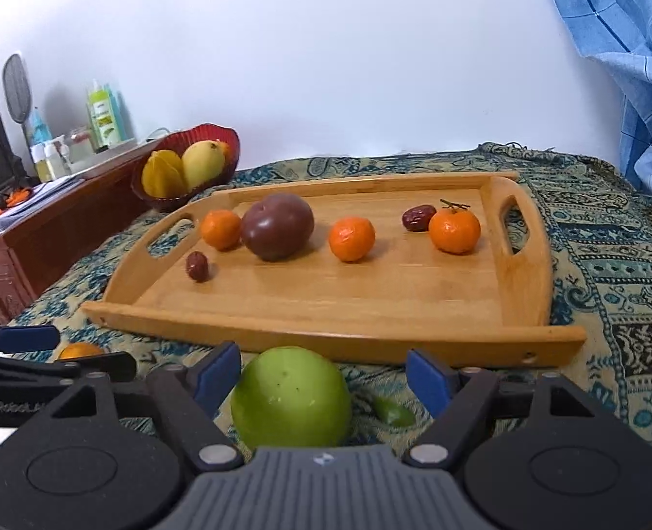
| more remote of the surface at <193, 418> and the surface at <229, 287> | surface at <229, 287> |
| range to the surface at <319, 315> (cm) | 23.7 |
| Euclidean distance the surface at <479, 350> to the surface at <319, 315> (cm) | 10.7 |
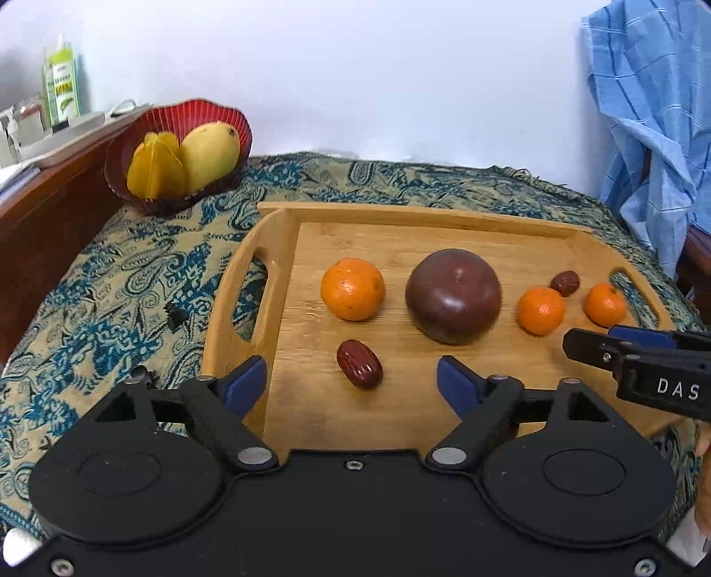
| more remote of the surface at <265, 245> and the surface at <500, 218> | surface at <500, 218> |
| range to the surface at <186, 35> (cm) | 43.7 |
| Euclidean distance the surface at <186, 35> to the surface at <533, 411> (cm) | 71.3 |
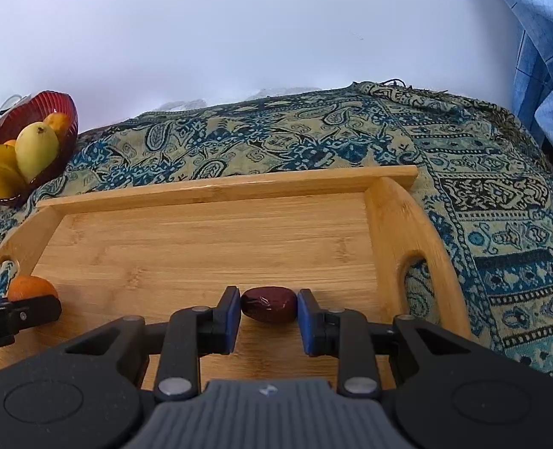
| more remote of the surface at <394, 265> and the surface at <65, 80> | surface at <65, 80> |
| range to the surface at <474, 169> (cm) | 25.8 |
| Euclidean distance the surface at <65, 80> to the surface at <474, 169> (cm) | 72.7 |
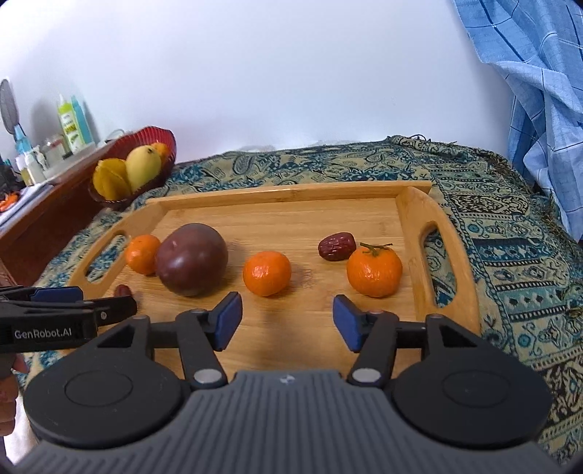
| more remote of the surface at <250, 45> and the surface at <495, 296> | surface at <250, 45> |
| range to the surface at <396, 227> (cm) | 24.3 |
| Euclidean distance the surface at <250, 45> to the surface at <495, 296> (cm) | 62.5 |
